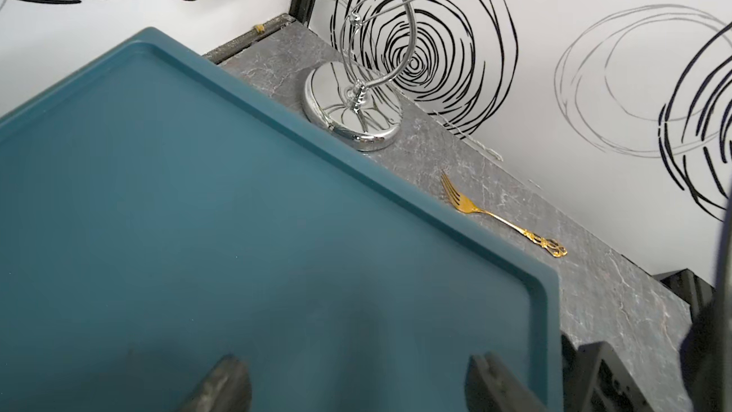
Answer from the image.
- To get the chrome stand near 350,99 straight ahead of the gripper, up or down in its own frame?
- down
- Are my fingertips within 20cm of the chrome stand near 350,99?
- no
